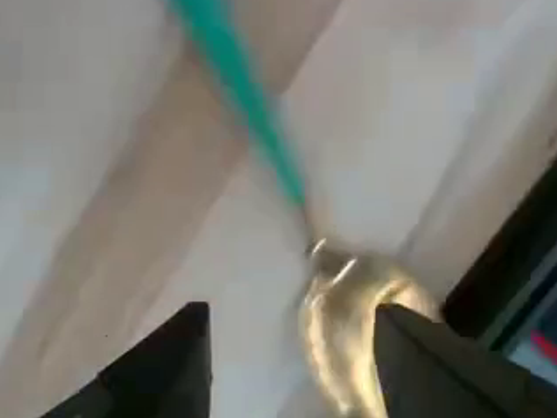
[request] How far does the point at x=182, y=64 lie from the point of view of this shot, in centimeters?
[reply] Around 13.3 cm
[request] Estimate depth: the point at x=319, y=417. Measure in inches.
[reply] Around 8.1 in
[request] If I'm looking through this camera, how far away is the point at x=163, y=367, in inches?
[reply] Around 2.9 in
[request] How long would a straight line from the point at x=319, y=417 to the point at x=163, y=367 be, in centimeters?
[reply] Around 14.5 cm
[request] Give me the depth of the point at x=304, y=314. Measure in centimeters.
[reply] Around 17.9 cm
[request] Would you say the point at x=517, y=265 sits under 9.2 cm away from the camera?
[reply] No
